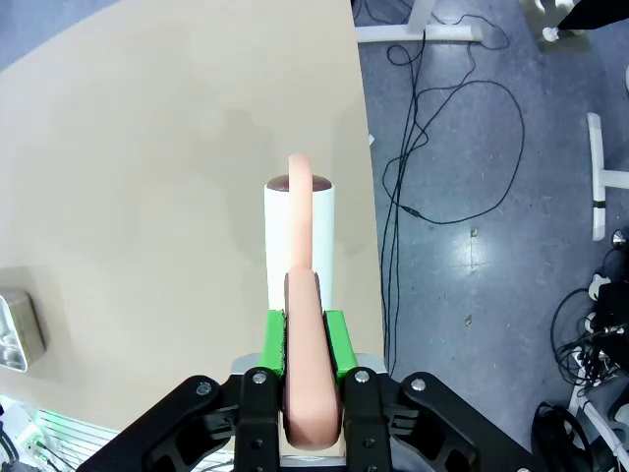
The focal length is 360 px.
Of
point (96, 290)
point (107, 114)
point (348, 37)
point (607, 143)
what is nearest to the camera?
point (348, 37)

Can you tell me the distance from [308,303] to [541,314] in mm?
1401

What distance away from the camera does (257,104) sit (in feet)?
1.11

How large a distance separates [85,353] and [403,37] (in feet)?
4.13

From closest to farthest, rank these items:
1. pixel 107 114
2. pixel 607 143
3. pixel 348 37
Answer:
pixel 348 37, pixel 107 114, pixel 607 143

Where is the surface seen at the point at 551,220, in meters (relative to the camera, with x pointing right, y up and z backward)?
(0.885, 0.080, -1.137)

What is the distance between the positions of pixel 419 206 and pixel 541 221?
1.587 ft

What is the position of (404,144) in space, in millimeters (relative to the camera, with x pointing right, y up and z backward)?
(302, 334, -1166)

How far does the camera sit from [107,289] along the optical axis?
39.8 centimetres

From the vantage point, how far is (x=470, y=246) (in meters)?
1.19

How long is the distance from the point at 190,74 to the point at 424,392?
37.0cm

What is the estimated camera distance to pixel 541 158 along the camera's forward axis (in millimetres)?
1106

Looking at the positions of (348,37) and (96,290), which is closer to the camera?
(348,37)

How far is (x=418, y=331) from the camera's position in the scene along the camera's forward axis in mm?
1272

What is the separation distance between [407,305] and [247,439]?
1.24 m

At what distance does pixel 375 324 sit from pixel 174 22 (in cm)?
40.3

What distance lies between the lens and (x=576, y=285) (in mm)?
1160

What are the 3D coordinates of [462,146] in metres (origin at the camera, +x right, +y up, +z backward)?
(0.508, 0.333, -1.139)

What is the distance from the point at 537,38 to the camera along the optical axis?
40.11 inches

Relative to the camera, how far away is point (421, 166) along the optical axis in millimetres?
1171

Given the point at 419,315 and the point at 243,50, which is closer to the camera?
the point at 243,50

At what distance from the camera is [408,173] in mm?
1181
